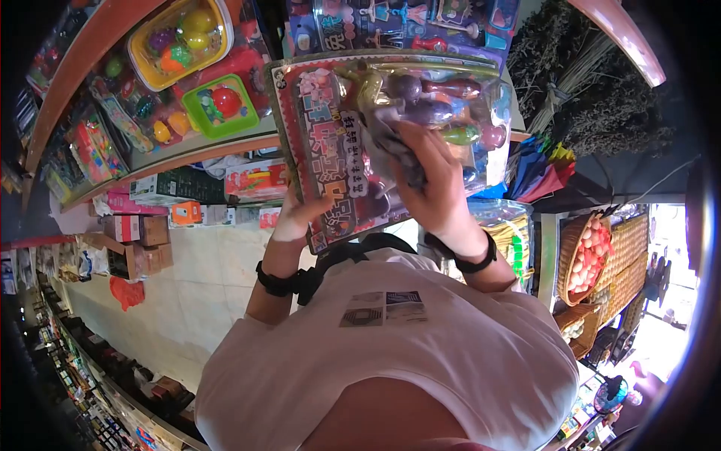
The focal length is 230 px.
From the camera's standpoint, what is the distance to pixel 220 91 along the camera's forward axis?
0.306 meters

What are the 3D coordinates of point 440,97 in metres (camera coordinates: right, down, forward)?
(0.144, -0.194, 0.319)

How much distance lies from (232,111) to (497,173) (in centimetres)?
51.0

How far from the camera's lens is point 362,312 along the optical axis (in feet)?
0.850

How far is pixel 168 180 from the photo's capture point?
2.629ft

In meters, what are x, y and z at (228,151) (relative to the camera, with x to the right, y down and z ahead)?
(-0.271, -0.145, 0.448)

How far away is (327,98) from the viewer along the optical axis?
0.792 ft

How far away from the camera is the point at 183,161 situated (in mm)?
461

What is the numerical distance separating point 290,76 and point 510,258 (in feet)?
3.302

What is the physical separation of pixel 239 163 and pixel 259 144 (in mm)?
523

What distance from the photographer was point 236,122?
0.348 meters

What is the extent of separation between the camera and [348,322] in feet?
0.777

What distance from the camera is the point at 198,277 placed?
4.866 feet

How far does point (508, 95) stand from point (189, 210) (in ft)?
4.307

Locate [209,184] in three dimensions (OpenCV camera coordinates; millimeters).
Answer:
(-806, -188, 1130)

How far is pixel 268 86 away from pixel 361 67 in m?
0.122

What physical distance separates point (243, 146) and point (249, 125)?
10.1cm

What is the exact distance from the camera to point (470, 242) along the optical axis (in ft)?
0.819
